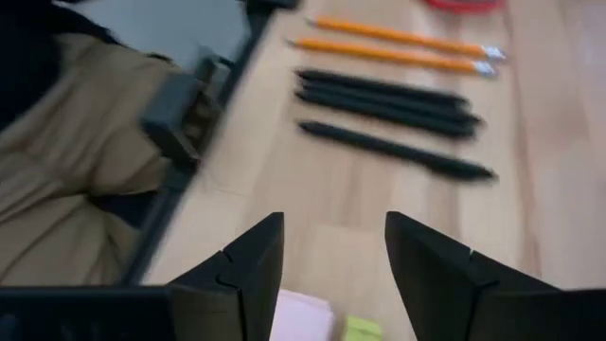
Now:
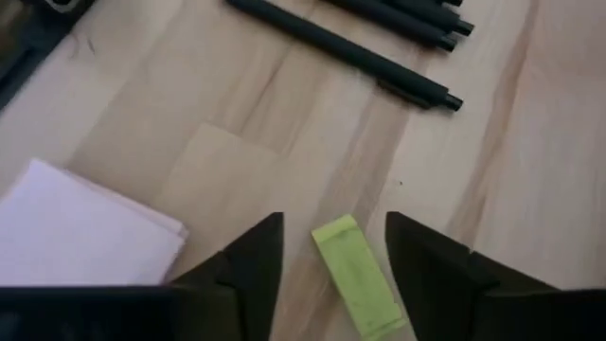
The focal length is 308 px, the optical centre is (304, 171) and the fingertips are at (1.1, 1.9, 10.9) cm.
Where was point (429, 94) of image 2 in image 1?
[468, 170]
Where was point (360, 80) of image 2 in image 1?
[416, 169]
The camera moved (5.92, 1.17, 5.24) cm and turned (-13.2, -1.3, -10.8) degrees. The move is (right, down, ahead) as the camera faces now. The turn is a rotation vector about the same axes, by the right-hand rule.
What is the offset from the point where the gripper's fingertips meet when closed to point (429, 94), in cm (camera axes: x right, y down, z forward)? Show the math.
Same point in image 1: (468, 170)
Lens distortion: small
Without the rotation = (468, 170) rotated by (13.2, 1.3, 10.8) degrees = (484, 131)
Parallax in x = 484 - 429 = 55 px
Pixels from centre = 484 - 304 = 180 px
Depth = (focal length * move right - pixels from centre * move ahead) / parallax = (308 * 5.92 - 180 * 5.24) / 55 = (1823.36 - 943.2) / 55 = 880.16 / 55 = 16.0 cm
Right of the camera = (x - centre x) * depth / focal length = (429 - 304) * 16.0 / 308 = 6.5 cm
Down from the camera = (y - centre y) * depth / focal length = (94 - 171) * 16.0 / 308 = -4.0 cm
Offset = (right, down, depth) - fingertips = (6.5, -4.0, 16.0) - (1.1, 1.9, 10.9) = (5.4, -5.9, 5.1) cm
Would the fingertips close on that exact spot? no
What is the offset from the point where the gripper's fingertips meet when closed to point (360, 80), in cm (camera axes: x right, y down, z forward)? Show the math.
Same point in image 1: (416, 169)
Lens distortion: small
Without the rotation = (416, 169) rotated by (13.2, 1.3, 10.8) degrees = (432, 119)
Parallax in x = 432 - 360 = 72 px
Pixels from centre = 432 - 304 = 128 px
Depth = (focal length * move right - pixels from centre * move ahead) / parallax = (308 * 5.92 - 128 * 5.24) / 72 = (1823.36 - 670.72) / 72 = 1152.64 / 72 = 16.0 cm
Right of the camera = (x - centre x) * depth / focal length = (360 - 304) * 16.0 / 308 = 2.9 cm
Down from the camera = (y - centre y) * depth / focal length = (80 - 171) * 16.0 / 308 = -4.7 cm
Offset = (right, down, depth) - fingertips = (2.9, -4.7, 16.0) - (1.1, 1.9, 10.9) = (1.8, -6.6, 5.1) cm
Would the fingertips close on that exact spot? no
